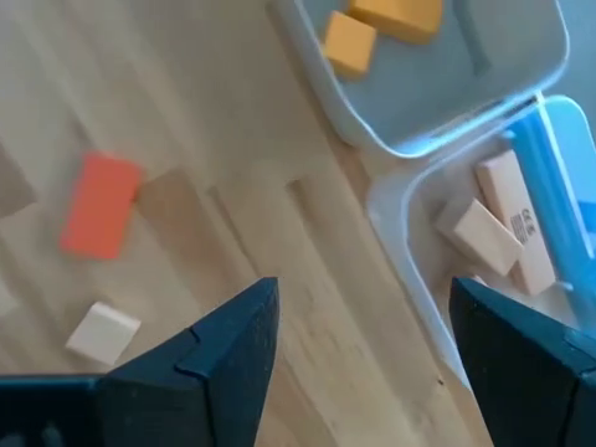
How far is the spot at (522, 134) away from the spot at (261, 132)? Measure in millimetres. Just about 198 millimetres.
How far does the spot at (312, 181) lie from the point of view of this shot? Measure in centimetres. The spot at (312, 181) sits about 29.2 centimetres away.
